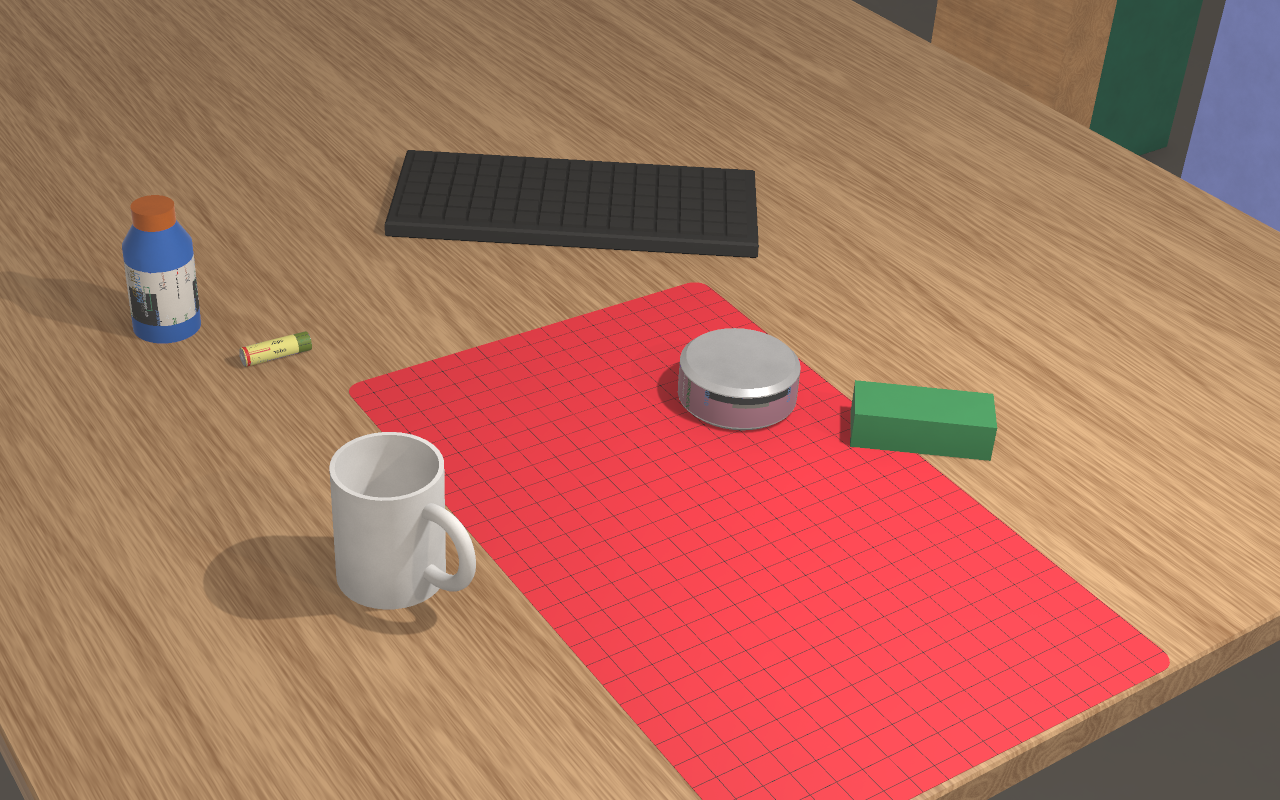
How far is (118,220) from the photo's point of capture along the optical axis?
141.7 centimetres

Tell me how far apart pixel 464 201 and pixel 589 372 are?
0.243 m

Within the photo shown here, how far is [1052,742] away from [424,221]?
0.672 m

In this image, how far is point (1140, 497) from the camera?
118.3cm

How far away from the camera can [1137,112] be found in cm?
361.1

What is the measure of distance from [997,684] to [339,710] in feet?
1.247

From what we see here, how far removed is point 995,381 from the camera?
1290 millimetres

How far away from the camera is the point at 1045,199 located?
5.012 ft

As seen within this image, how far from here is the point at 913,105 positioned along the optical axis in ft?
5.481

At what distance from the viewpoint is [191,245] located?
1257 mm

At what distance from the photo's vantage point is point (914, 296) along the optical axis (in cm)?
138.3

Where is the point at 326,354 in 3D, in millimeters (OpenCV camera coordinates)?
(-227, -33, 1274)

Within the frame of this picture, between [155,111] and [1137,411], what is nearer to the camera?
[1137,411]

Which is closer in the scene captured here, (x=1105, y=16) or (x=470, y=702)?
(x=470, y=702)

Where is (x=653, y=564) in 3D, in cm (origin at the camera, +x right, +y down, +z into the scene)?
(0.8, 10.3, 110.0)

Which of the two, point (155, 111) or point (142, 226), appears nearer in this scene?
point (142, 226)

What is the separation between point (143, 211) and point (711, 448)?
1.412 feet
